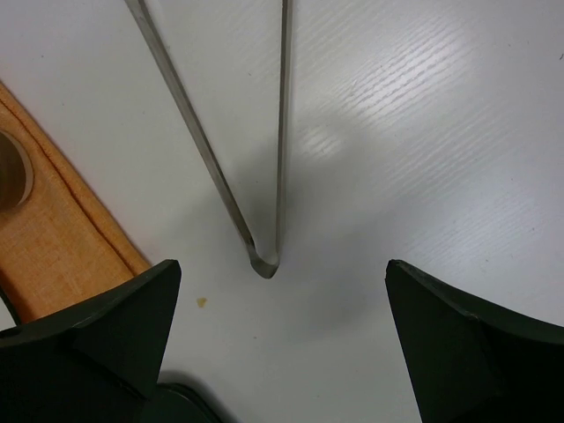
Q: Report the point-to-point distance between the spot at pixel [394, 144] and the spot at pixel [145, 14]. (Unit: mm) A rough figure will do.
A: 190
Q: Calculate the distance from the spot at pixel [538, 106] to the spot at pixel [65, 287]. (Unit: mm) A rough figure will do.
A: 369
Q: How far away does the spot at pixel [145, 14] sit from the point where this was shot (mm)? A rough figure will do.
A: 234
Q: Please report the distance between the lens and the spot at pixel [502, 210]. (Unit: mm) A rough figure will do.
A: 227
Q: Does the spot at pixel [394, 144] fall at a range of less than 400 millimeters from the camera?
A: Yes.
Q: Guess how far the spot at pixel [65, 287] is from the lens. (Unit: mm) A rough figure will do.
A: 285
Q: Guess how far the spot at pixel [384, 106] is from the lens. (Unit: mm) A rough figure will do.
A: 224
